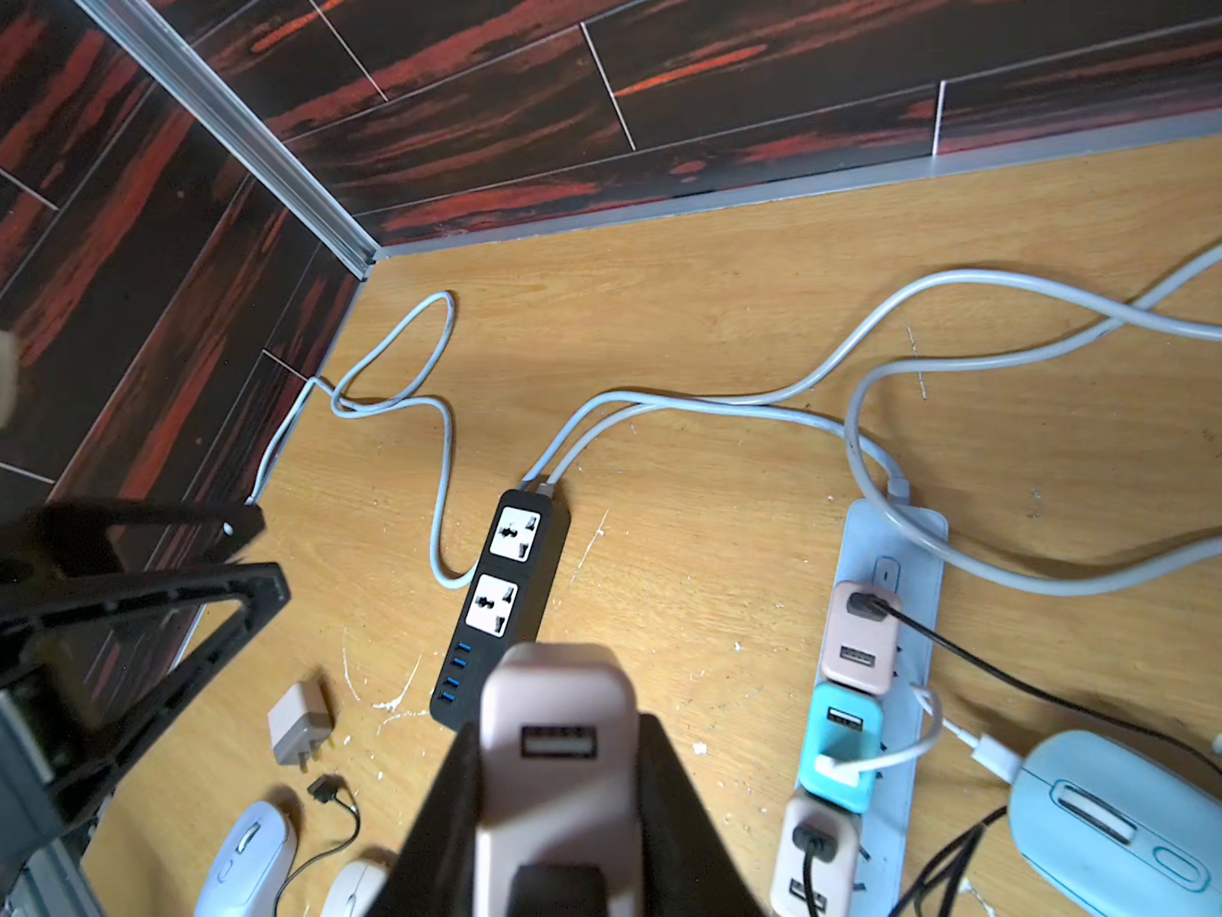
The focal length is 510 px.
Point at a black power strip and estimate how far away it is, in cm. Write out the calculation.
Location: (515, 571)
Opposite edges: (465, 600), (539, 626)
Size in pixels = √((539 − 465)² + (626 − 600)²) = 78 px
Real size ≈ 5.5 cm
Distance from the camera = focal length × real size ÷ size in pixels = 510 × 5.5 ÷ 78 = 36.0 cm
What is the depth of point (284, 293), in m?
0.694
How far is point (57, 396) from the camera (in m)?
0.517
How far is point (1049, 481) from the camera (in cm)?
26.0
